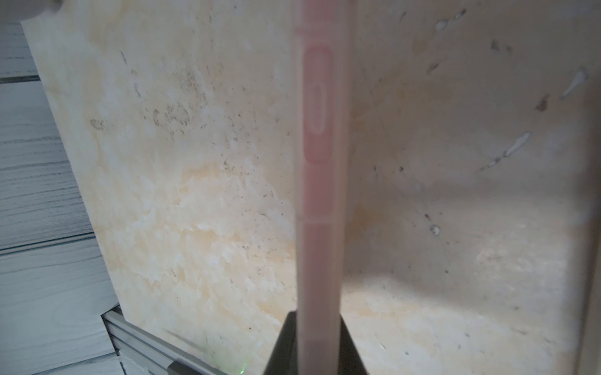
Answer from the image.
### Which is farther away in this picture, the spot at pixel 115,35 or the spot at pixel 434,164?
the spot at pixel 115,35

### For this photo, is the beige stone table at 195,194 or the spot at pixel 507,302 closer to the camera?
the spot at pixel 507,302

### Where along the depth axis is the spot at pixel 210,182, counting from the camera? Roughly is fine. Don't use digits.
one hundred fifty-nine millimetres

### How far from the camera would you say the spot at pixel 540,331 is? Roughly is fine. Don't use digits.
eighty-six millimetres

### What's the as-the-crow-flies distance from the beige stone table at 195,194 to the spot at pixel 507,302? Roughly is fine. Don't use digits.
two hundred millimetres

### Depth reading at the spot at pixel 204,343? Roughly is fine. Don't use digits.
two hundred twenty-five millimetres

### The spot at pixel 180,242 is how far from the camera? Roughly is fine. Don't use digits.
one hundred ninety-nine millimetres

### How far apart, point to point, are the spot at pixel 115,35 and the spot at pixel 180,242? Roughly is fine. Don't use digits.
one hundred sixty-eight millimetres

